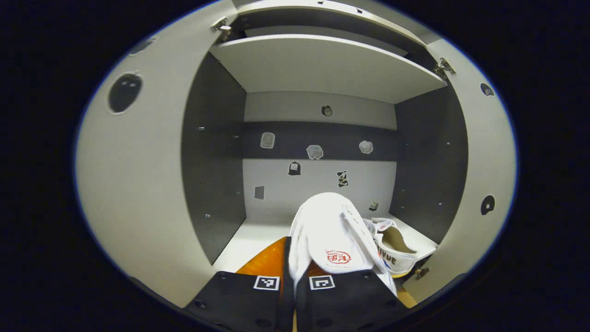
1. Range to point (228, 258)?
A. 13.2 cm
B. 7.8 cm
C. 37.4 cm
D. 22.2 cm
D.
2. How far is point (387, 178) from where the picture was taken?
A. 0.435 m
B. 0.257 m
A.
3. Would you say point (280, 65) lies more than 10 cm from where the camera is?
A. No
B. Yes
B.
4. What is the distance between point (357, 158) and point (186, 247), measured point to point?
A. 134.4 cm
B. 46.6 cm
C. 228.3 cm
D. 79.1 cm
B.
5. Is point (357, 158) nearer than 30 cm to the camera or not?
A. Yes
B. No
B.
